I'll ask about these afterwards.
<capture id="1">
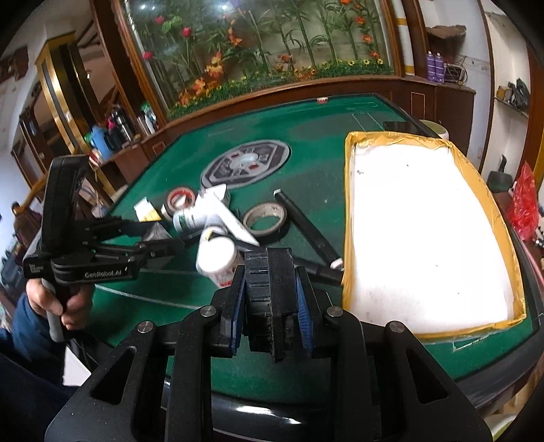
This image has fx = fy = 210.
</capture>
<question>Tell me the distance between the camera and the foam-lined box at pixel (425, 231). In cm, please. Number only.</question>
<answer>17.9</answer>
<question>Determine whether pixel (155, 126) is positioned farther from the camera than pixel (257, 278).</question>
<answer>yes</answer>
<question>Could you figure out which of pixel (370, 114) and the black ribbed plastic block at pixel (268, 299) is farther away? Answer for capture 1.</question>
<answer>pixel (370, 114)</answer>
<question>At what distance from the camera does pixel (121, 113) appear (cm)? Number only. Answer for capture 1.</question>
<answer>135.5</answer>
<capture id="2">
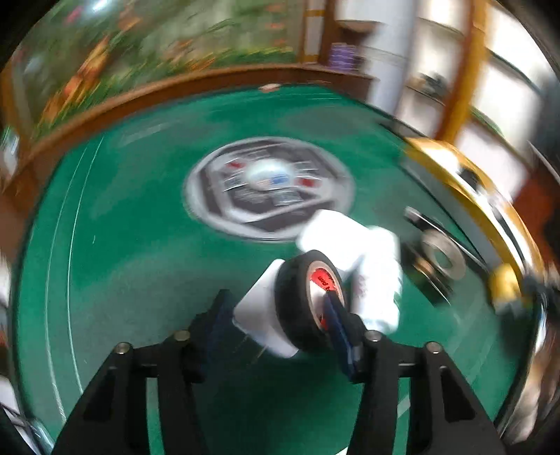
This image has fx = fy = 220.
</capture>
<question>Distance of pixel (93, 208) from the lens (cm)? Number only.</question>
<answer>17.9</answer>
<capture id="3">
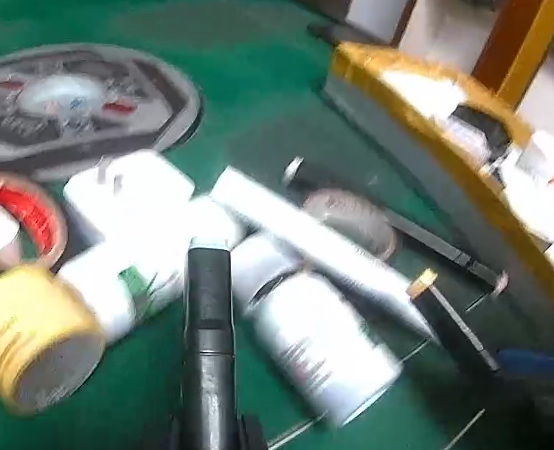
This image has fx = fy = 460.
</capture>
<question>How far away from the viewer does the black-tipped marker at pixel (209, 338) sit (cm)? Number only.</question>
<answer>11.7</answer>
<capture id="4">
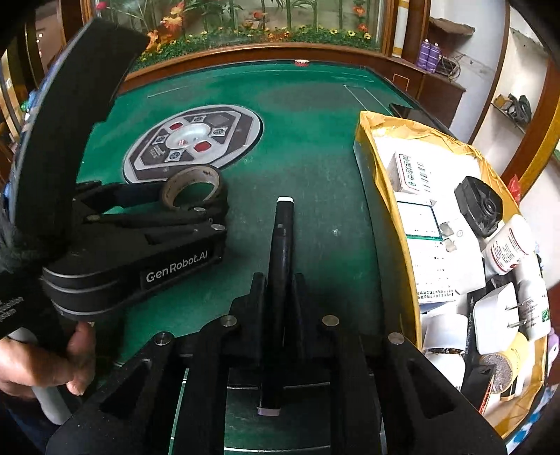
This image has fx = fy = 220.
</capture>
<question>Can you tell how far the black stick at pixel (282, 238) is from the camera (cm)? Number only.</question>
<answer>13.7</answer>
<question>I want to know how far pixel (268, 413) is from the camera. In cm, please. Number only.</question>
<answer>7.7</answer>
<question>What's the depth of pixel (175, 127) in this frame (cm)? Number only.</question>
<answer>25.5</answer>
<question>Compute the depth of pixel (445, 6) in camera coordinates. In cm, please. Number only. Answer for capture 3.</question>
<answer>117.8</answer>
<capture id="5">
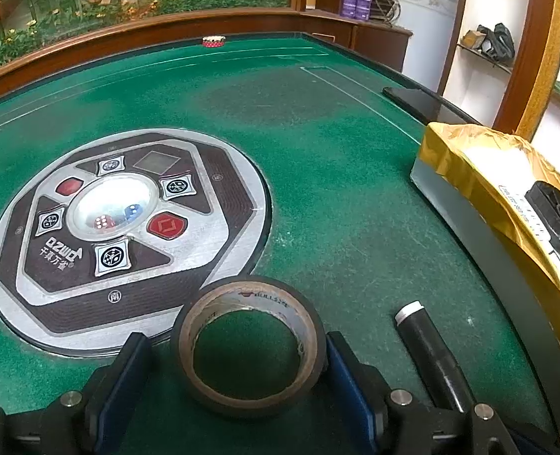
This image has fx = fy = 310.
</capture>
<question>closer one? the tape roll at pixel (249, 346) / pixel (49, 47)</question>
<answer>tape roll at pixel (249, 346)</answer>
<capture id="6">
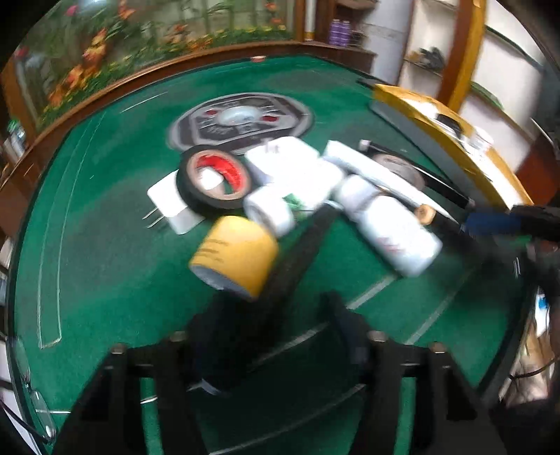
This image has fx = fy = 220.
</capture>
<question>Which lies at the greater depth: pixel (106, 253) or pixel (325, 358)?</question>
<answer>pixel (106, 253)</answer>
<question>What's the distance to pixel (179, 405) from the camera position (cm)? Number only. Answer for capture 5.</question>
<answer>8.9</answer>
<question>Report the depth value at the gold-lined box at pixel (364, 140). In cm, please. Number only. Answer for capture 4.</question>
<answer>15.4</answer>
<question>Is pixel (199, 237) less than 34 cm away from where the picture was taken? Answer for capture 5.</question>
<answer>yes</answer>
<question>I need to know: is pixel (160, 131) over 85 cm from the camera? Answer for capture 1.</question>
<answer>yes</answer>
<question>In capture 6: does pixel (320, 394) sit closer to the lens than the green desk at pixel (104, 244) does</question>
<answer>yes</answer>
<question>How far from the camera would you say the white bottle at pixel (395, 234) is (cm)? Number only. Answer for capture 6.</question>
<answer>10.7</answer>
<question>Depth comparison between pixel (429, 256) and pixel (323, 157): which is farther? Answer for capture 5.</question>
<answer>pixel (323, 157)</answer>
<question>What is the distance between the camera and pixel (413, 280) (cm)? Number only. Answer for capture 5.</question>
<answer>13.9</answer>
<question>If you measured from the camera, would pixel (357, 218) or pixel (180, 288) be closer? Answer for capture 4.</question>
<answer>pixel (180, 288)</answer>
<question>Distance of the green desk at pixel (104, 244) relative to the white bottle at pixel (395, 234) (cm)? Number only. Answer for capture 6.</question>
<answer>19.2</answer>
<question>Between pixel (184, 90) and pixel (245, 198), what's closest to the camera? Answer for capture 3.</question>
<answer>pixel (245, 198)</answer>
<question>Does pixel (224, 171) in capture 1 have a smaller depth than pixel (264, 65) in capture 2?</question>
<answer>yes</answer>
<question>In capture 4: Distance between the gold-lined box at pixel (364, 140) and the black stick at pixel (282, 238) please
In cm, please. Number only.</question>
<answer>10.4</answer>
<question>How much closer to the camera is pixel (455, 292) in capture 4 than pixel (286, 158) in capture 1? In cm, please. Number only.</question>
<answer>28.6</answer>
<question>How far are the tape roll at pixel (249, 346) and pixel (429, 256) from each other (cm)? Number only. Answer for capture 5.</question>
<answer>10.6</answer>
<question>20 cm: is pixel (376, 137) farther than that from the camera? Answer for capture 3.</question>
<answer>yes</answer>
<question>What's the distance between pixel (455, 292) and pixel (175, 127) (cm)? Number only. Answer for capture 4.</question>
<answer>34.8</answer>
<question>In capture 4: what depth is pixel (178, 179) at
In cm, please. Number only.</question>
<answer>17.2</answer>
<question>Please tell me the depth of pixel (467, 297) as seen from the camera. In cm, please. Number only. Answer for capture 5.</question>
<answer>13.5</answer>
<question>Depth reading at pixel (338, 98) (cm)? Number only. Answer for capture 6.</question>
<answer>25.9</answer>
